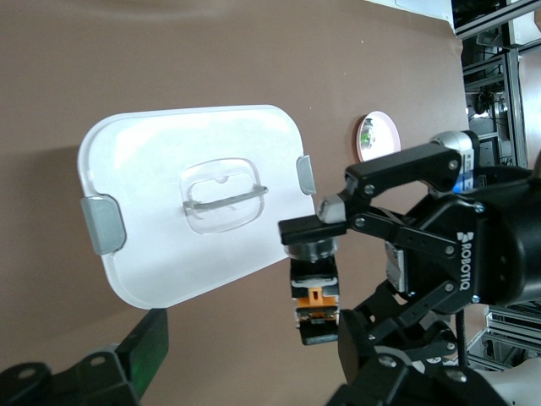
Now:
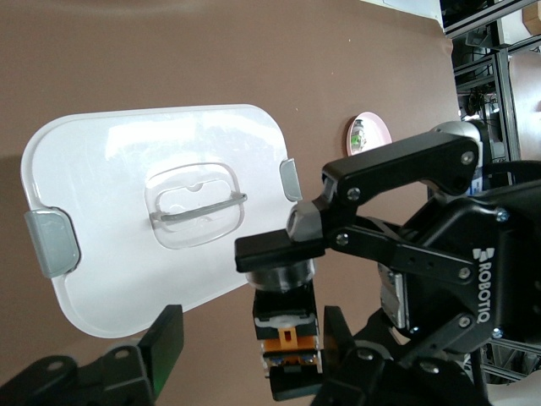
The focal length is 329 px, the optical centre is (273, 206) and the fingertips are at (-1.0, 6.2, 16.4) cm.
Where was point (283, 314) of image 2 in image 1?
[313, 278]
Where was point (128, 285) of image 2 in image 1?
[166, 264]
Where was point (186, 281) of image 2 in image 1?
[214, 262]
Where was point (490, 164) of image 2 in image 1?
[478, 168]
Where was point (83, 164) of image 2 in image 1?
[129, 157]
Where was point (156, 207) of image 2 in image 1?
[189, 196]
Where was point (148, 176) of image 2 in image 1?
[182, 168]
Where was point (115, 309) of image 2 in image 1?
[155, 285]
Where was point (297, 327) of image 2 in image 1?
[323, 288]
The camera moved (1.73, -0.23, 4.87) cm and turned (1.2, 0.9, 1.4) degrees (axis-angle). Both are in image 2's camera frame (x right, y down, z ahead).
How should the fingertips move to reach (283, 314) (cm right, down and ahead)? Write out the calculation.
Match in image 1: (313, 278)
Lens distortion: small
Without the rotation = (313, 278) rotated by (-1.2, -0.9, -1.4) degrees = (310, 284)
Parallax in y = 284 - 314 = -30 px
Pixels from centre = 284 - 206 = 78 px
Depth = (focal length * move down - pixels from centre * move ahead) / parallax = (329 * (-0.23) - 78 * 4.87) / (-30) = (-75.67 - 379.86) / (-30) = -455.53 / (-30) = 15.2 cm
Right of the camera = (x - centre x) * depth / focal length = (283 - 273) * 15.2 / 329 = 0.5 cm
Down from the camera = (y - centre y) * depth / focal length = (314 - 206) * 15.2 / 329 = 5.0 cm
Offset = (right, down, depth) - fingertips = (0.5, 5.0, 15.2) - (-1.0, 6.2, 16.4) = (1.5, -1.2, -1.2) cm
Between the fingers? maybe
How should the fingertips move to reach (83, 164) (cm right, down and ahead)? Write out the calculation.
Match in image 1: (129, 157)
Lens distortion: small
Without the rotation = (129, 157) rotated by (-1.2, -0.9, -1.4) degrees = (122, 167)
Parallax in x = 122 - 83 = 39 px
Pixels from centre = 122 - 273 = -151 px
Depth = (focal length * move right - pixels from centre * move ahead) / parallax = (329 * 1.73 - (-151) * 4.87) / 39 = (569.17 - (-735.37)) / 39 = 1304.54 / 39 = 33.4 cm
Right of the camera: about -19.5 cm
Down from the camera: about -4.3 cm
Offset = (right, down, depth) - fingertips = (-19.5, -4.3, 33.4) - (-1.0, 6.2, 16.4) = (-18.5, -10.5, 17.0) cm
Between the fingers? no
